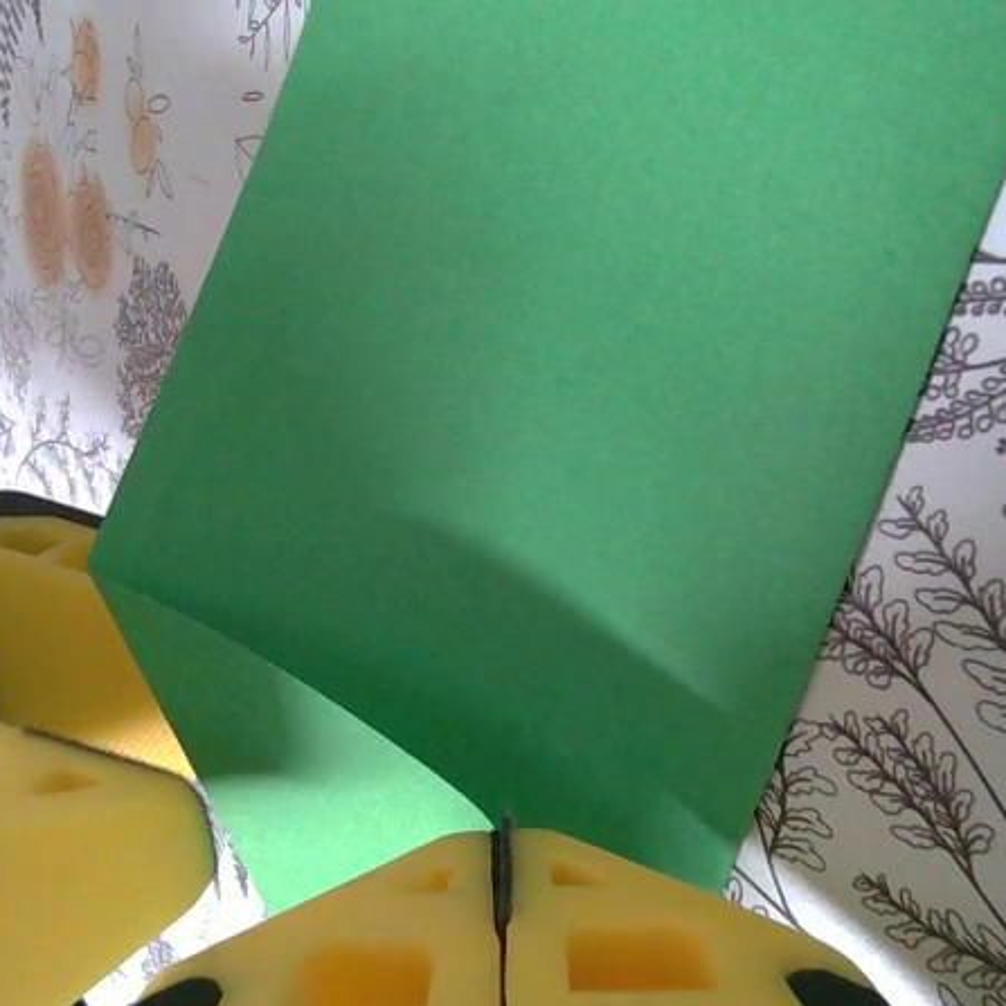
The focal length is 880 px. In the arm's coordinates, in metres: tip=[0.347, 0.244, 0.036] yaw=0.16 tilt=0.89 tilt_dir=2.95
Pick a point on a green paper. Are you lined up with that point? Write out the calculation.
Green paper: at (516, 451)
Going straight down, the gripper lands at: (617, 817)
Offset right in the picture ≈ -0.013 m
Offset up in the picture ≈ 0.044 m
Picture right, in the arm's axes = (cos(yaw), sin(yaw)) = (cos(0.16), sin(0.16)) = (0.987, 0.159)
Picture up, in the arm's axes = (-sin(yaw), cos(yaw)) = (-0.159, 0.987)
Move = offset right × picture right + offset up × picture up = -0.013 × (0.987, 0.159) + 0.044 × (-0.159, 0.987) = (-0.020, 0.041) m
New position = tip + move = (0.347, 0.244) + (-0.020, 0.041) = (0.327, 0.285) m
Distance to move = √((-0.020)² + 0.041²) = 0.046 m
Lined up (within 0.02 m)? 0.046 ≥ 0.02, so no
